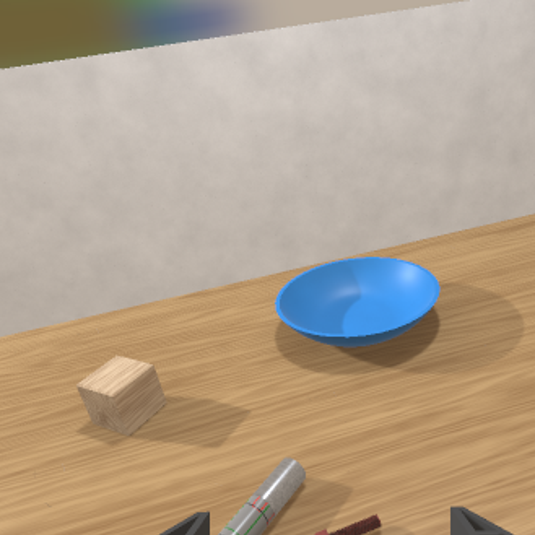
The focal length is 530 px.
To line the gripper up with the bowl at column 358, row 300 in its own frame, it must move 6.4 centimetres up.
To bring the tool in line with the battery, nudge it left.
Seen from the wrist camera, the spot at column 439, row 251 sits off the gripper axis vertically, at 10.6 centimetres up.
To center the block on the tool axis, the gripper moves 11.7 centimetres left and 1.3 centimetres up.
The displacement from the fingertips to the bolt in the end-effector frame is 0.6 centimetres right, 3.1 centimetres down and 5.9 centimetres forward.
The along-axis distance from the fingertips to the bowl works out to 24.5 centimetres.
